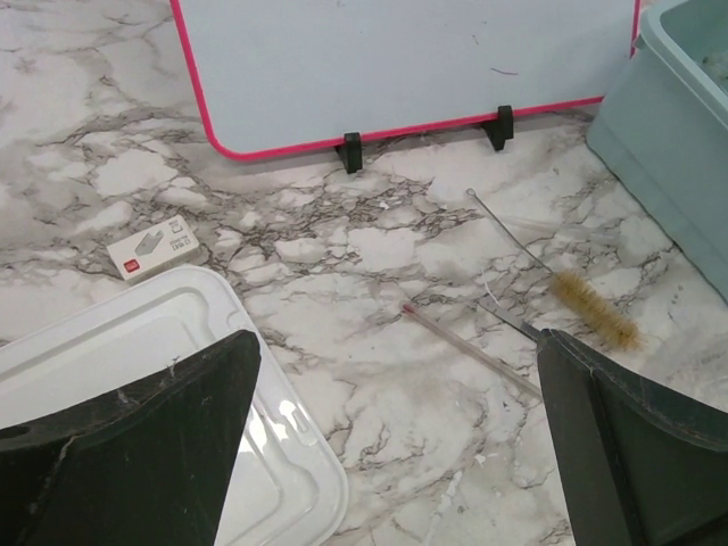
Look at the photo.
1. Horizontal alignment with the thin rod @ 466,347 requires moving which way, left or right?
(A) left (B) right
B
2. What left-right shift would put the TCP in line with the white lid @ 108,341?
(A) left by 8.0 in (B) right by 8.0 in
A
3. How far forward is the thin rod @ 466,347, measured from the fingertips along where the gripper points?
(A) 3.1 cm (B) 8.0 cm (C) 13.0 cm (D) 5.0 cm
C
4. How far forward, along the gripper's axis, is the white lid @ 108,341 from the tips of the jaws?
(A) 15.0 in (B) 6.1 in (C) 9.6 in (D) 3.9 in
D
